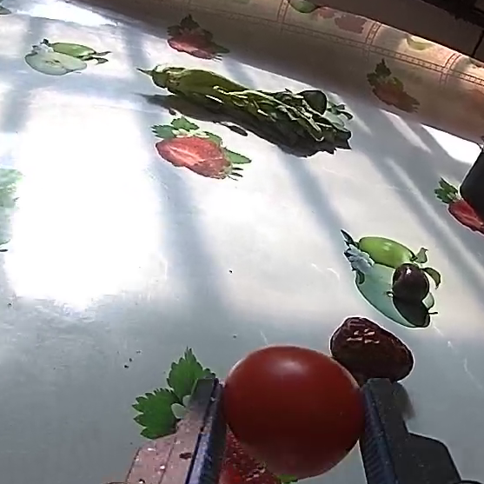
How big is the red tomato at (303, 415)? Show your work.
True size ~ 3.1 cm
Opposite edges: (241, 359), (345, 454)
Apparent size = sqrt((345 - 241)**2 + (454 - 359)**2) = 141 px
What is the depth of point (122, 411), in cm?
21.2
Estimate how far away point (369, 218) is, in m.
0.411
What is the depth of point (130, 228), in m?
0.303
